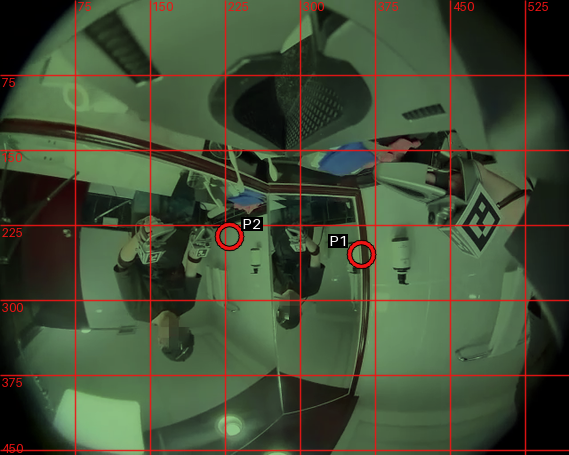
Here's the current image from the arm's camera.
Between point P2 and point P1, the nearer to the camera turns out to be point P1.
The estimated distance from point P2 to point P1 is 40.9 in.
